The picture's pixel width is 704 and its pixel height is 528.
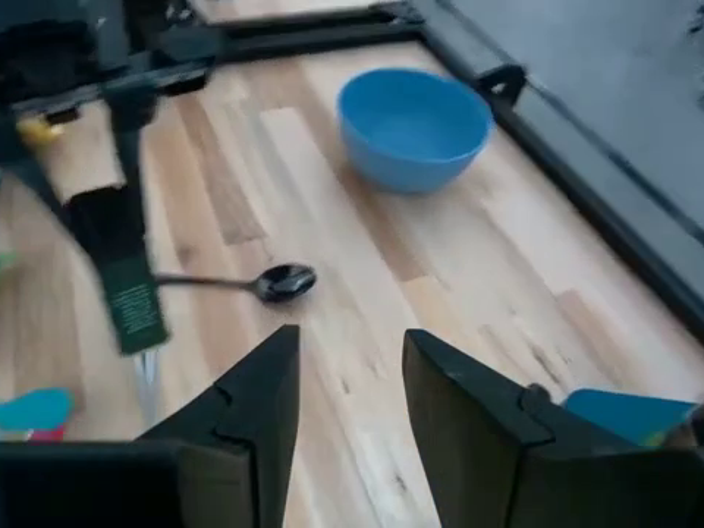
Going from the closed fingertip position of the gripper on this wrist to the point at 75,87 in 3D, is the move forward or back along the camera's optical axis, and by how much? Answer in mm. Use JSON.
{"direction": "forward", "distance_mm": 133}

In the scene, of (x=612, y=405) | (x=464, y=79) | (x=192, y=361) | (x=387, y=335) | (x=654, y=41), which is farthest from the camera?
(x=654, y=41)

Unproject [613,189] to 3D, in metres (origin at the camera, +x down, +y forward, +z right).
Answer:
(-0.298, 2.019, 1.047)

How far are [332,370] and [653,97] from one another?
2768mm

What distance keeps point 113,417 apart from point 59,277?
5.39 inches

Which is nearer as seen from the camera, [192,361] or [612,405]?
[612,405]

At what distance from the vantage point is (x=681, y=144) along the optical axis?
228.4cm

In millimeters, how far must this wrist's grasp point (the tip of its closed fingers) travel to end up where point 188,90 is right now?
250

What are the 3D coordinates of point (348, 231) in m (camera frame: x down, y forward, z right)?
(-0.031, 0.460, -0.005)

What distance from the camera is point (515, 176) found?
21.47 inches

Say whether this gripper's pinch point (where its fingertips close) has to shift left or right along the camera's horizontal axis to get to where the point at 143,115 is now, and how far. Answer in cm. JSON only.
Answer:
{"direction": "left", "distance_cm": 11.6}

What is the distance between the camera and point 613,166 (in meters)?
2.119

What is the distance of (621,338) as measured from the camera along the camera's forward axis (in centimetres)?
43.1

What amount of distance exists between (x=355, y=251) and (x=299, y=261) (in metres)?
0.054

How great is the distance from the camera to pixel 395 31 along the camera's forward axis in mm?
681

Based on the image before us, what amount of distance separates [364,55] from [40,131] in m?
0.418

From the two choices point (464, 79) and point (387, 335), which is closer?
point (387, 335)

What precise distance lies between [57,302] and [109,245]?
0.189 m

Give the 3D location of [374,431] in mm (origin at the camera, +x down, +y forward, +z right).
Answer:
(121, 345, 15)

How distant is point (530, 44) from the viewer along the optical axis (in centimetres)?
269.4

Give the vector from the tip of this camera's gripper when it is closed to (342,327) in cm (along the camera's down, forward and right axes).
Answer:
(3.3, 28.4, -0.9)

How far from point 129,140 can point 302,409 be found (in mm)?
216

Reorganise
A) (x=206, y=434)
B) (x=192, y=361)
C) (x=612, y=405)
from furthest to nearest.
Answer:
(x=192, y=361)
(x=612, y=405)
(x=206, y=434)

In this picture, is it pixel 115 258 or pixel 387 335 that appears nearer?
pixel 115 258

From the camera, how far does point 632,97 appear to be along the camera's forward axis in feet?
8.152

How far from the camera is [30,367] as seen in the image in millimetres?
329

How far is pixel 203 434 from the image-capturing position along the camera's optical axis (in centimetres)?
5.9
